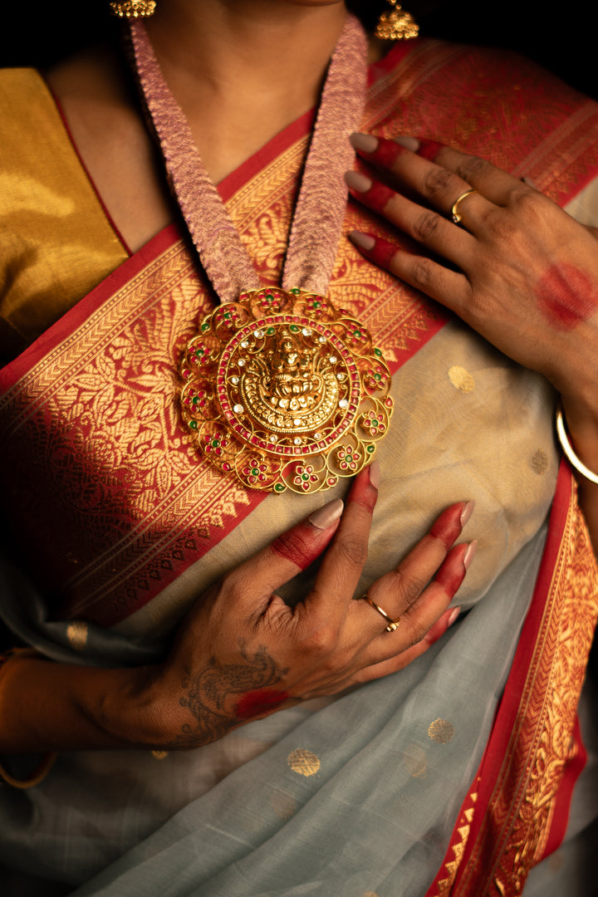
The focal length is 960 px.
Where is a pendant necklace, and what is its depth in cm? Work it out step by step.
Position in the image: (286, 335)
Opposite edges: (139, 22), (294, 489)
Span in the image = sqrt((294 - 139)^2 + (489 - 22)^2) = 492 px
Real span: about 22.5 cm
Depth = focal length * real span / span in the image = 960 * 22.5 / 492 = 43.9 cm
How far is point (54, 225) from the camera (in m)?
0.467
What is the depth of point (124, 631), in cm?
48.0
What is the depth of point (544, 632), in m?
0.511
